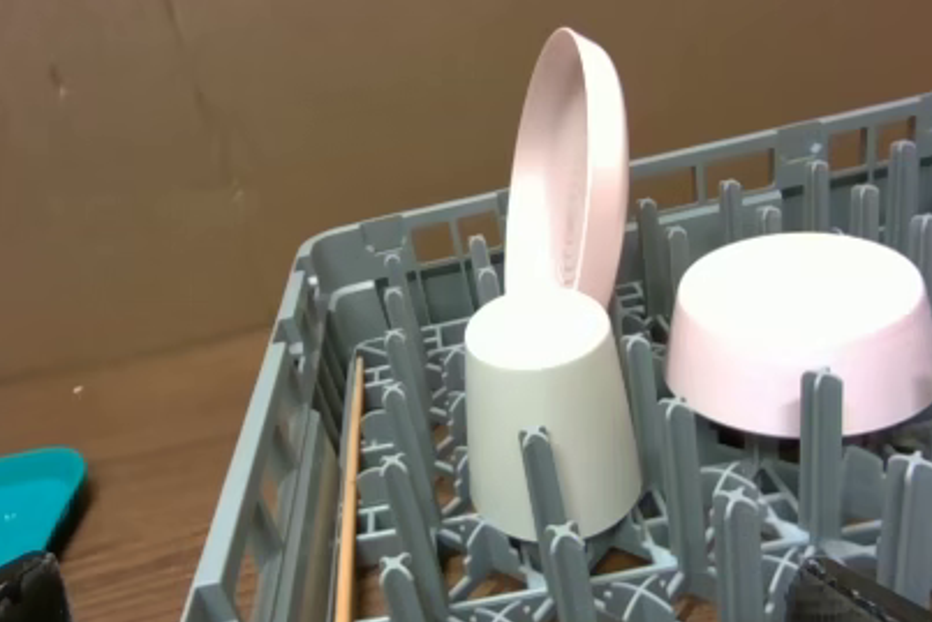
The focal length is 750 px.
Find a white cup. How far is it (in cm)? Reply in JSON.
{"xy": [546, 382], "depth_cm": 27.3}
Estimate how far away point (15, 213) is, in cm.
60.0
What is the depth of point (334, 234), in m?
0.507
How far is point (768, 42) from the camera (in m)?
0.551
